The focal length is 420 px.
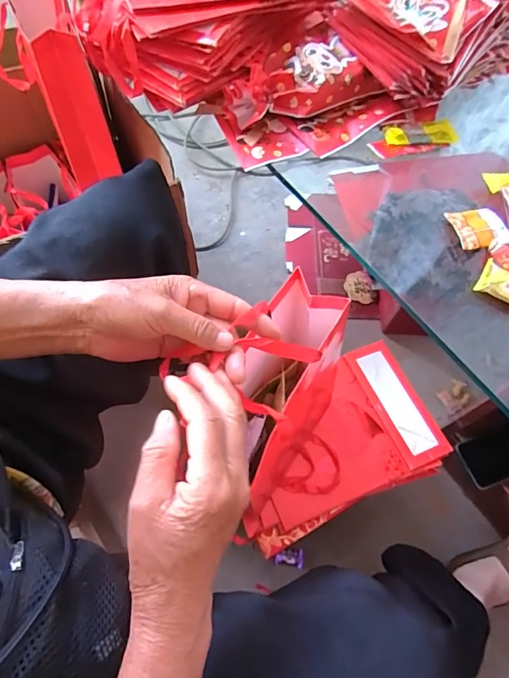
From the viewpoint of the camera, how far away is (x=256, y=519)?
1.817 feet

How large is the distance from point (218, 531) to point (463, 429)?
0.585 meters

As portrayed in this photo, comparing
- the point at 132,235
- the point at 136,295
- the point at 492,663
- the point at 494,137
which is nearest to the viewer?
the point at 136,295

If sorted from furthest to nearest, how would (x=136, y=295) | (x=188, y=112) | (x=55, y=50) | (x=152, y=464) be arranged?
(x=188, y=112), (x=55, y=50), (x=136, y=295), (x=152, y=464)

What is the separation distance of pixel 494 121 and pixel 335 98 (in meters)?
0.661

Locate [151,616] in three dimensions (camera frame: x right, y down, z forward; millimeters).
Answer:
(-57, 154, 240)

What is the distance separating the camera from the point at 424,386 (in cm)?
87.9

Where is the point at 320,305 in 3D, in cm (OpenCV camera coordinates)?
(6.4, -3.3, 40.3)

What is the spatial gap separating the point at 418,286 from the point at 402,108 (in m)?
0.302

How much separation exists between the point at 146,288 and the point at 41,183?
25.70 inches

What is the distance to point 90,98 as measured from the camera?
0.550 m

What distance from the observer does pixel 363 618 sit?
32.1cm

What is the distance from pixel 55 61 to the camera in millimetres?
512

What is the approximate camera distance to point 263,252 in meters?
1.036

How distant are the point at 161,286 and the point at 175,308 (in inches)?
0.95

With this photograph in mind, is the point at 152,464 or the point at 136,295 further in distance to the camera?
the point at 136,295

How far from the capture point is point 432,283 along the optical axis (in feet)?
2.326

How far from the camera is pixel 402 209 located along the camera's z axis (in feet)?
2.364

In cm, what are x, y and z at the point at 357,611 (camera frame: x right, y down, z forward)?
(7.9, 20.8, 32.9)

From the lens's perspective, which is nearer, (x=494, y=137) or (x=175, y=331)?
(x=175, y=331)

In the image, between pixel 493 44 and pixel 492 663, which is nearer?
pixel 493 44

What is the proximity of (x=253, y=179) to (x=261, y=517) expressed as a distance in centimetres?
88.6

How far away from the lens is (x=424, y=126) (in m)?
0.509
